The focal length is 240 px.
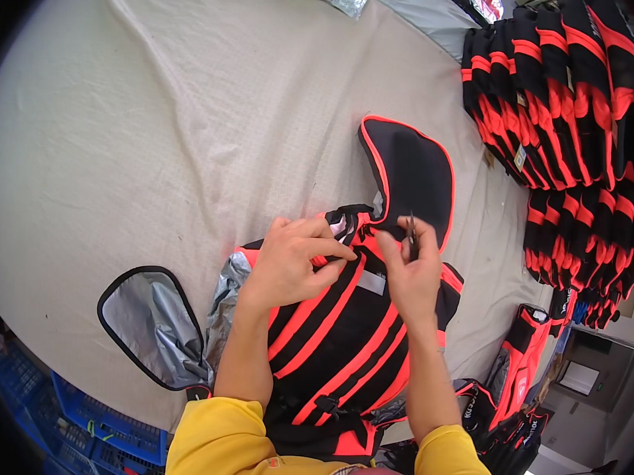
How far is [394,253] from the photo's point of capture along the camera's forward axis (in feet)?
0.963

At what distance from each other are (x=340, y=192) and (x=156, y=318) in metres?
0.406

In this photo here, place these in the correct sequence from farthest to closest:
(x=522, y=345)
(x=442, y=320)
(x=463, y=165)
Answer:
(x=522, y=345)
(x=463, y=165)
(x=442, y=320)

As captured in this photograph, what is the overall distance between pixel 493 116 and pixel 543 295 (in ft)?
3.151

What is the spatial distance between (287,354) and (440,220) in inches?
15.77

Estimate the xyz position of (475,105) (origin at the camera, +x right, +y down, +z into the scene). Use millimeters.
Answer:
(435, -371, 492)

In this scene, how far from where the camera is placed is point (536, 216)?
60.9cm

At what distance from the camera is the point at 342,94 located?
1.353ft

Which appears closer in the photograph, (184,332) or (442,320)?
(184,332)

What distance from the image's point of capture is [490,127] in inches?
19.01

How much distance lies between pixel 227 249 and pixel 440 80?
0.657m

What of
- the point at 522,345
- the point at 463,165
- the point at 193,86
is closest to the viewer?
the point at 193,86

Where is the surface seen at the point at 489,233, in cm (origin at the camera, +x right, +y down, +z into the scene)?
(50.3, -1.0, 58.2)

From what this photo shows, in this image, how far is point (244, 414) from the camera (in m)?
0.273

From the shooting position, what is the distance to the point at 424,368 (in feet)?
0.932

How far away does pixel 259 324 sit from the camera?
11.76 inches

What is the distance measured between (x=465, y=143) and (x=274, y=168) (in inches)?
19.70

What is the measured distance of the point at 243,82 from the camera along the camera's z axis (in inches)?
14.16

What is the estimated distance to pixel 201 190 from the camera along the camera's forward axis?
354 mm

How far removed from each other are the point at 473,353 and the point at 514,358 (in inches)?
7.57

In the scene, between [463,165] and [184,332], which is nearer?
[184,332]

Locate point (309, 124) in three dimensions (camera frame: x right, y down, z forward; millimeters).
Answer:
(-16, -203, 404)

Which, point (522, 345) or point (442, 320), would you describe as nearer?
point (442, 320)
